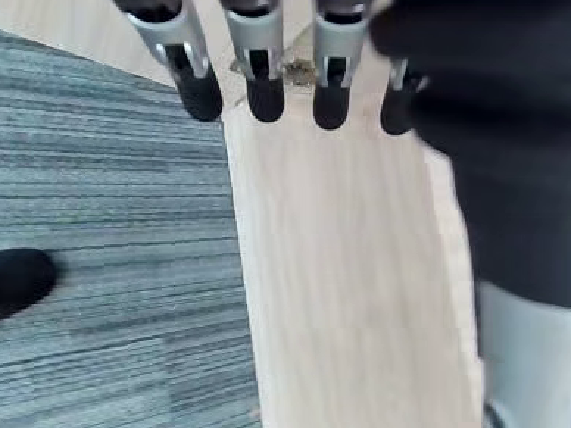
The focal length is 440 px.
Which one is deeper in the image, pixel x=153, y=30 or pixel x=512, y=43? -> pixel x=153, y=30
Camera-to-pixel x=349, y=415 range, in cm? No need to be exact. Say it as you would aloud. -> fifty-seven centimetres
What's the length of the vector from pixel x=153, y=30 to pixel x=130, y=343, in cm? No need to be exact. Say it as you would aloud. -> forty-nine centimetres
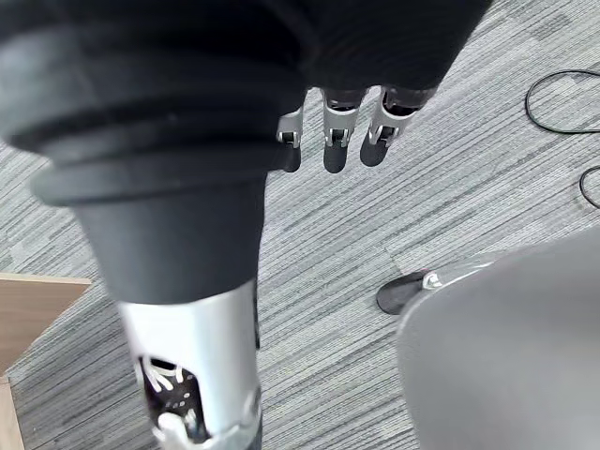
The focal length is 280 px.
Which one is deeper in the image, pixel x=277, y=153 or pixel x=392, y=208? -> pixel x=392, y=208
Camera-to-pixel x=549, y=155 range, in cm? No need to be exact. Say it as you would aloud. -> fifty-three centimetres
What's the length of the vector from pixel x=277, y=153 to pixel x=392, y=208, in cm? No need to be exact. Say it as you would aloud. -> fifty-seven centimetres
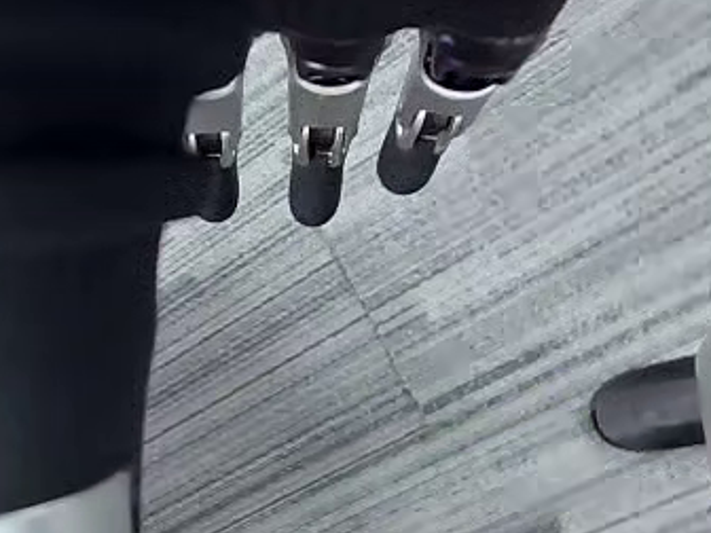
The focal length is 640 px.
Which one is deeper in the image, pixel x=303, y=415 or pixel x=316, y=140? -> pixel x=303, y=415
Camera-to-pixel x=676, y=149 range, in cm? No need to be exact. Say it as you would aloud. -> fifty-eight centimetres
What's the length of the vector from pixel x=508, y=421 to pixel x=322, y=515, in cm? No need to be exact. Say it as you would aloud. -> eighteen centimetres
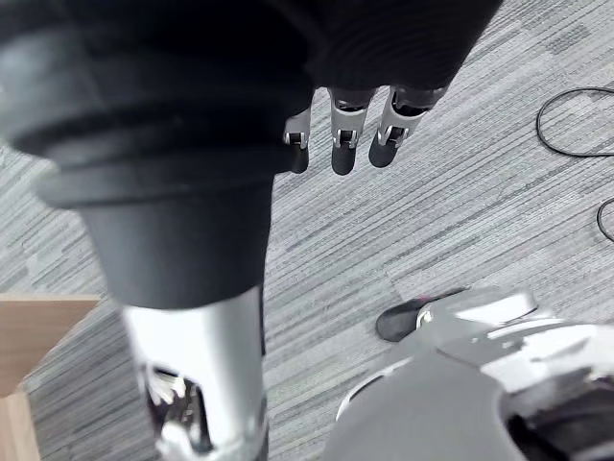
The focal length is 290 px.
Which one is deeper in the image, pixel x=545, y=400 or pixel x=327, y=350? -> pixel x=327, y=350
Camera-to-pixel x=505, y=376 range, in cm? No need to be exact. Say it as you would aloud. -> seventeen centimetres
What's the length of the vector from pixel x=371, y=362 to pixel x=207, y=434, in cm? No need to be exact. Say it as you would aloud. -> fifty-six centimetres
